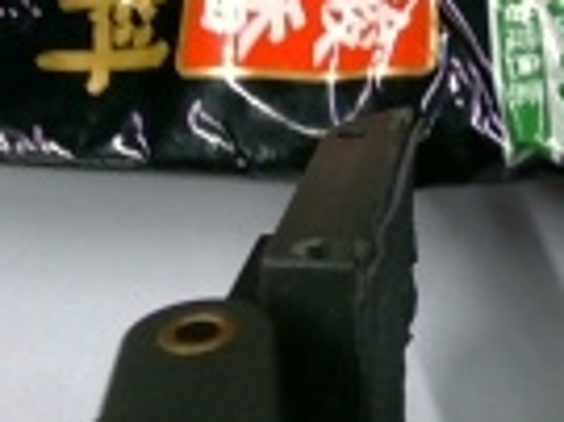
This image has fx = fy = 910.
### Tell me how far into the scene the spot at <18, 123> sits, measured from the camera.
11.9 centimetres

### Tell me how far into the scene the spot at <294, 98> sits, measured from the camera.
11.1 centimetres

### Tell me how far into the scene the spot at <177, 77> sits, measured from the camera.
11.5 centimetres

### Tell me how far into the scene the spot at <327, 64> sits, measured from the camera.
11.0 centimetres

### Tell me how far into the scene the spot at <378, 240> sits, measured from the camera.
7.2 centimetres

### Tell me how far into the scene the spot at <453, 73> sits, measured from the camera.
10.7 centimetres

